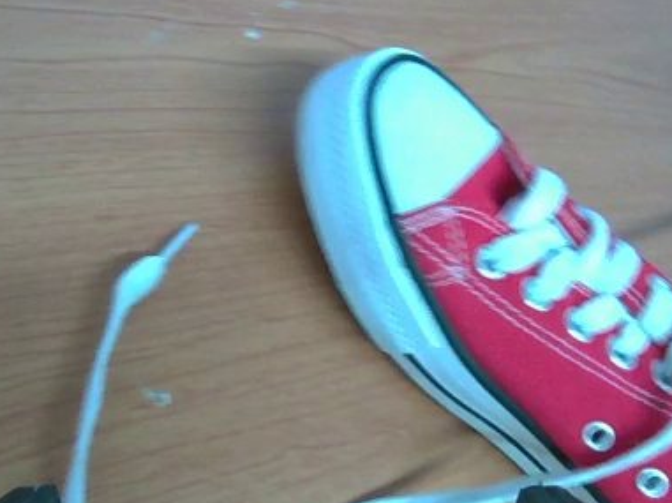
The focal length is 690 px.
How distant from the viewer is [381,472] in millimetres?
208

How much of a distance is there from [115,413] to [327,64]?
0.498 feet

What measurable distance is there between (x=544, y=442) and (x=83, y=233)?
145 mm

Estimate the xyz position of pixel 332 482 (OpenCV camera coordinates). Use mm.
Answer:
(-1, 67, 199)

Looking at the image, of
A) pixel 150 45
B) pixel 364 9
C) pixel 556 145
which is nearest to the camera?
pixel 150 45

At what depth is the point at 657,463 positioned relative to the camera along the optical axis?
19.9 centimetres

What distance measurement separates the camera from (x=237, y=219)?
8.53 inches

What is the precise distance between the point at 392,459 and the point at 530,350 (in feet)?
0.176

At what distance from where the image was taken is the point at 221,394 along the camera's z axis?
19.2 centimetres

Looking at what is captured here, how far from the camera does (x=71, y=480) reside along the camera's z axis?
0.536ft

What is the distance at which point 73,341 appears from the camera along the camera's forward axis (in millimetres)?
177

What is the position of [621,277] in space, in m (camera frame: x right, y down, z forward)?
(0.087, 0.008, 0.216)

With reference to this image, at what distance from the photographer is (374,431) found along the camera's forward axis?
0.212 metres

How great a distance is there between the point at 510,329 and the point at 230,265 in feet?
0.275

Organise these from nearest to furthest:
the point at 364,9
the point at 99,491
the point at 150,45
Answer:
the point at 99,491 < the point at 150,45 < the point at 364,9

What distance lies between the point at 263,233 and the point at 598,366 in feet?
0.351

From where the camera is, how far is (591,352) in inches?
7.97

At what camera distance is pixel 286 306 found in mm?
214

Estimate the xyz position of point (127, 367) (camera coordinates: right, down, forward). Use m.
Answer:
(-0.056, 0.031, 0.181)

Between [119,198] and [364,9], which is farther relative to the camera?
[364,9]

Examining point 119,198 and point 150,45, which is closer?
point 119,198

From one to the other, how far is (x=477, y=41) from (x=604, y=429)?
7.22 inches

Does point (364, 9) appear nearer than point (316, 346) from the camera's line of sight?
No
